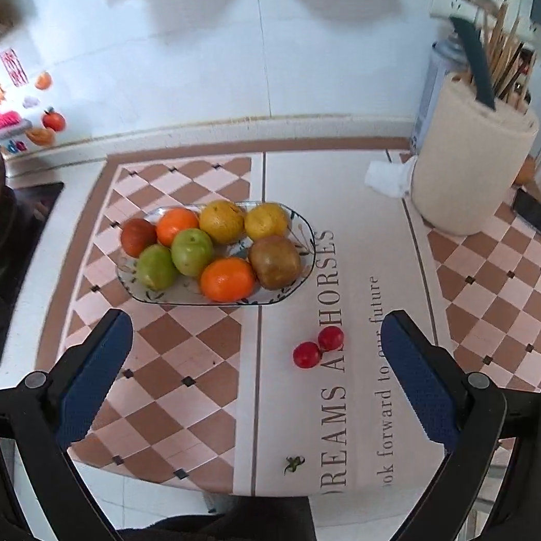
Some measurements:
Would choosing the orange at pixel (227, 281) be an error if the request was for whichever of the orange at pixel (227, 281) and the phone is further left in the image? -> No
Switching this landscape shot to portrait by rotating it 90 degrees to the right, is the phone below or above the orange at pixel (227, 281)? -> Below
If this photo were printed and then turned round through a full circle, which side would the beige utensil holder at pixel (474, 153) be on, left or right? -> Right
